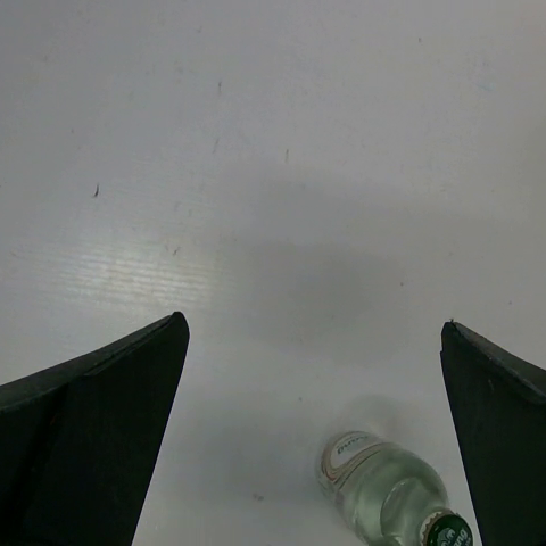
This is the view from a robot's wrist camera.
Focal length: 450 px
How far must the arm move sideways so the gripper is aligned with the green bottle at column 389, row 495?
Relative to the jaws, the side-to-side position of the green bottle at column 389, row 495 is 4.1 cm to the right.
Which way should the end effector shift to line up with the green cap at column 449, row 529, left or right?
To grasp the green cap at column 449, row 529, the jaws have to slide right.
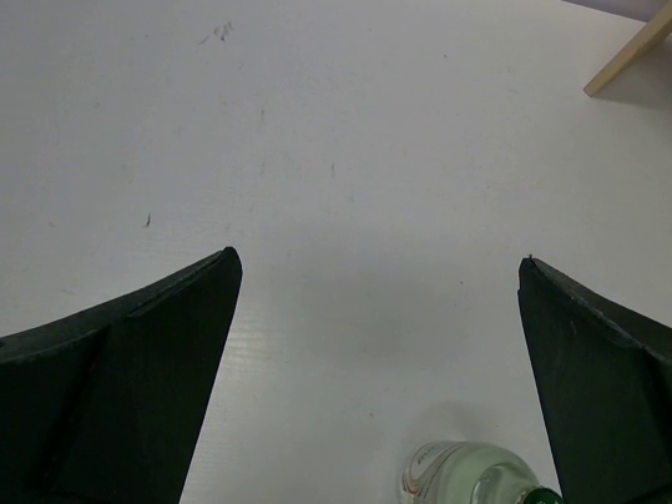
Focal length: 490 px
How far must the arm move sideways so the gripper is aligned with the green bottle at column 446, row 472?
Relative to the jaws, the side-to-side position of the green bottle at column 446, row 472 is 3.6 cm to the right.
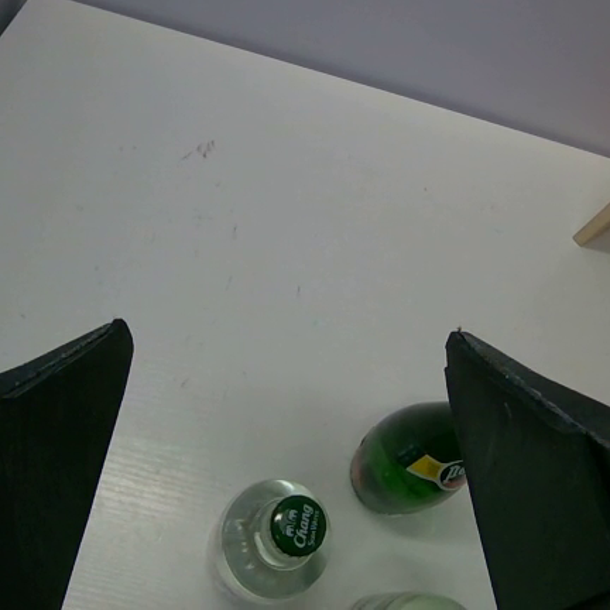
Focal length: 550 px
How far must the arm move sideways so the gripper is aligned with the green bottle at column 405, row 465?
Relative to the jaws, the side-to-side position of the green bottle at column 405, row 465 is 6.7 cm to the right.
